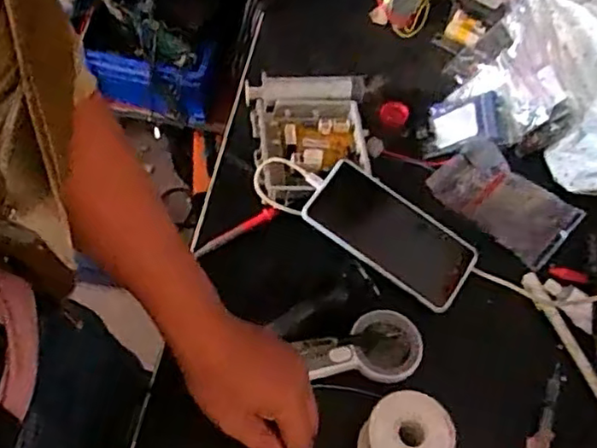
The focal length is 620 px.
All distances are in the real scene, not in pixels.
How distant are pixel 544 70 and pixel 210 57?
61.3 centimetres

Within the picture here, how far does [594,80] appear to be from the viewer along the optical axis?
0.599 metres

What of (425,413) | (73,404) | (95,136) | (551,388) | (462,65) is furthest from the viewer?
(462,65)

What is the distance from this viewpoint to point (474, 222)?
629 millimetres

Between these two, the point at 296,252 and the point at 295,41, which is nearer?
the point at 296,252

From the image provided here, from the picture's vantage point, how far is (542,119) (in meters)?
0.639

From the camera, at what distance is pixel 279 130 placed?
65.2 cm

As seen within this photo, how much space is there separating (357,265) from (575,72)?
280 mm

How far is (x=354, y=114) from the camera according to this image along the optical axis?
2.223 ft

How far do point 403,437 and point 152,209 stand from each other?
0.848 ft

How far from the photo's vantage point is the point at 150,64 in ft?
3.600

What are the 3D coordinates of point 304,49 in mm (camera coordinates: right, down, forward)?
(6, -219, 788)

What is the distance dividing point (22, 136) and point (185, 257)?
0.400ft

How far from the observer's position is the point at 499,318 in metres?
0.582

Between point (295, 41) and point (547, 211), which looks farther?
point (295, 41)

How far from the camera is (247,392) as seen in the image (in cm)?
38.6

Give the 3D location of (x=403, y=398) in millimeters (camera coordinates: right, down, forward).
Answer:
(82, 138, 487)

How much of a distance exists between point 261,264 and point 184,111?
644 millimetres

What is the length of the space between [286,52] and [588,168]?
38.2 centimetres

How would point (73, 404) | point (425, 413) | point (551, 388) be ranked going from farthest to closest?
point (73, 404), point (551, 388), point (425, 413)

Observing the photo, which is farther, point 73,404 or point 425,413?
point 73,404

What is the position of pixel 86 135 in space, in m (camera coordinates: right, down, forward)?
(-0.125, -0.052, 0.360)

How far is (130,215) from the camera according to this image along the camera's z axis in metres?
0.376
